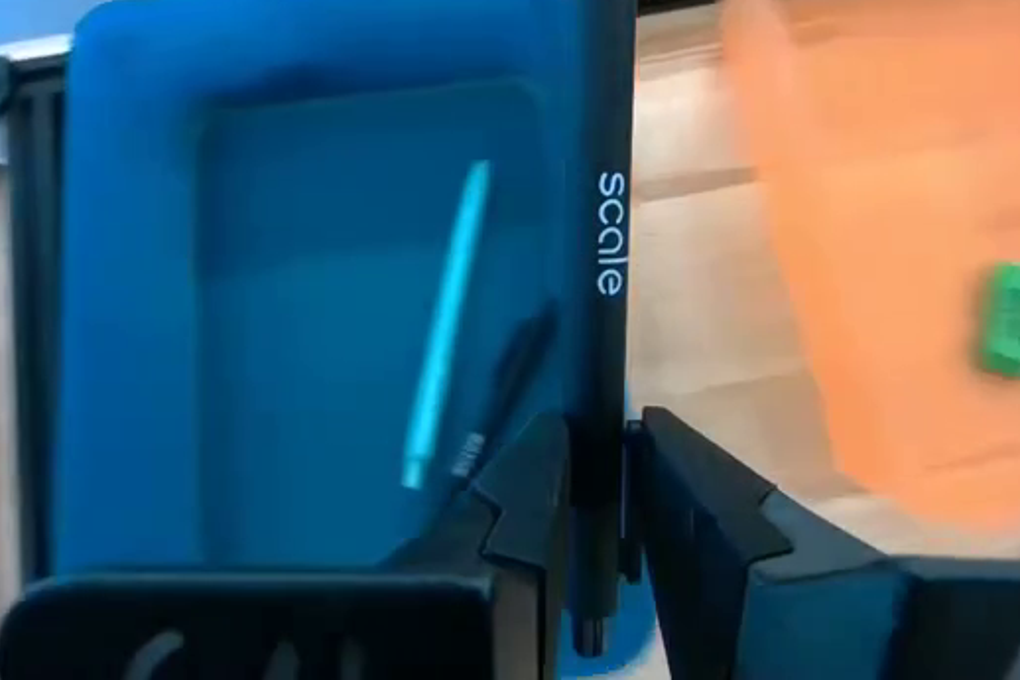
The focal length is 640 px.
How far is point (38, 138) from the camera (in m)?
0.283
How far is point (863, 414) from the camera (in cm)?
27.3
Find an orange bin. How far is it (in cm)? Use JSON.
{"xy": [936, 168], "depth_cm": 29.7}
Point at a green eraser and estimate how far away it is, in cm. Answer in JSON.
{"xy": [1015, 282], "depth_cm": 27.7}
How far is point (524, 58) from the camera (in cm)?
29.2
